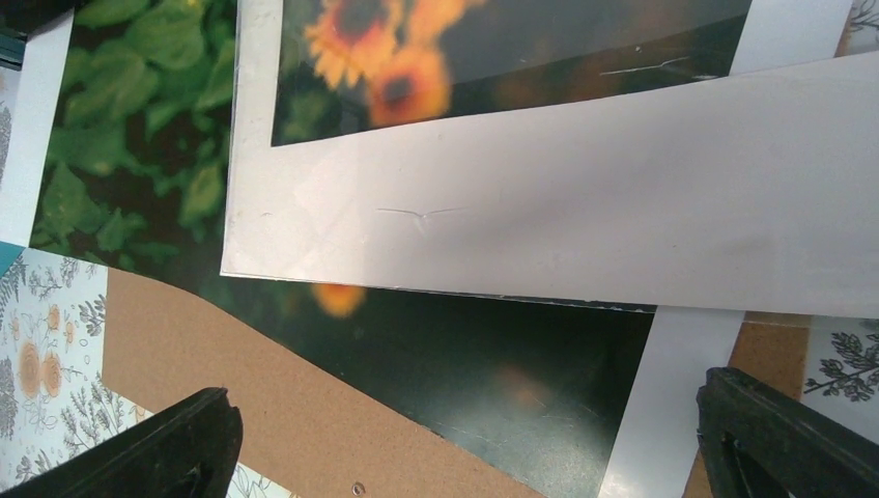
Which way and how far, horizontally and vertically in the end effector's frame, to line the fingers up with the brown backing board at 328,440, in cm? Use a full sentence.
In gripper coordinates, pointing the fingers straight at the brown backing board at 328,440 calls for a shift of 4.3 centimeters to the left and 5.6 centimeters down.

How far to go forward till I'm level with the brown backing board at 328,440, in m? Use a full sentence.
Measured along the approach axis, the fingertips are short of the brown backing board at 328,440 by 0.041 meters.

